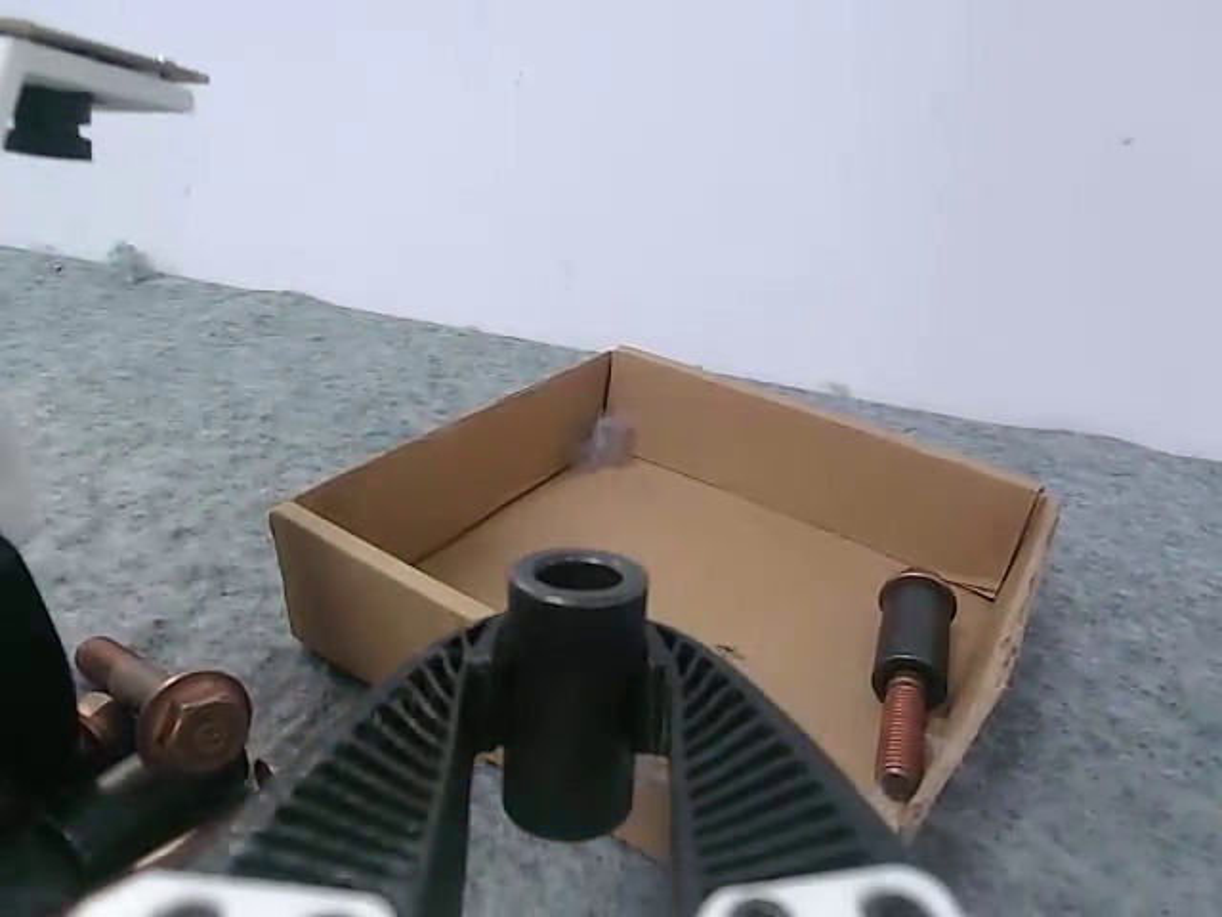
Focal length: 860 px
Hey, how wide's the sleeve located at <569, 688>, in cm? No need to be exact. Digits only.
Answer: 2
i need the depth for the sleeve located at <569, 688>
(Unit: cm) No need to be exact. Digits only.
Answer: 11
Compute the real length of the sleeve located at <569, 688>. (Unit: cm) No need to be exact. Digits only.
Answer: 4
